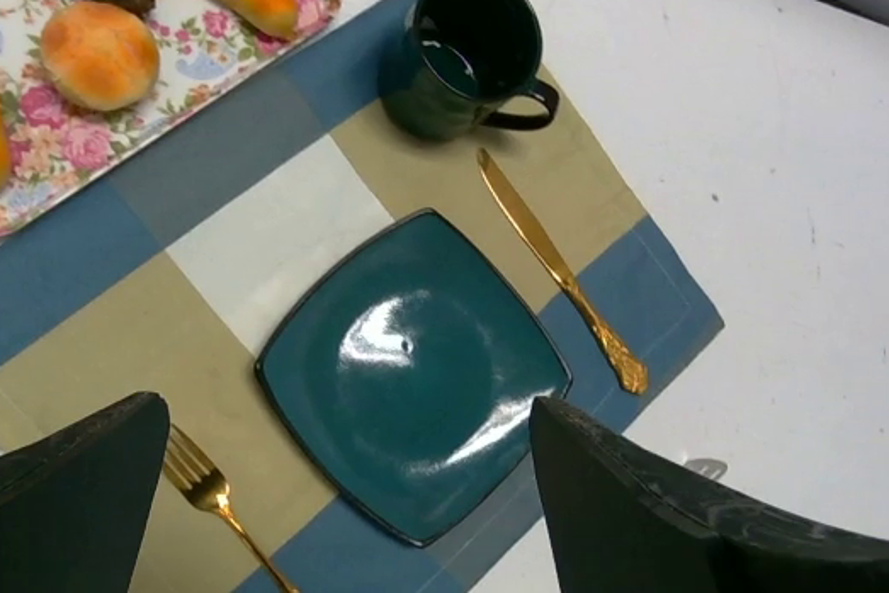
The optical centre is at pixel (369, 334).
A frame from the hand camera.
**Can you work out the 3D position of the bread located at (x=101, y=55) relative to the camera? Please use x right, y down, z forward and give the numbers in millimeters.**
(-159, -165, 392)

**Give me the signed offset of the dark cup from the camera along each of the axes x right, y down, z forward, in millimeters.**
(68, -202, 484)

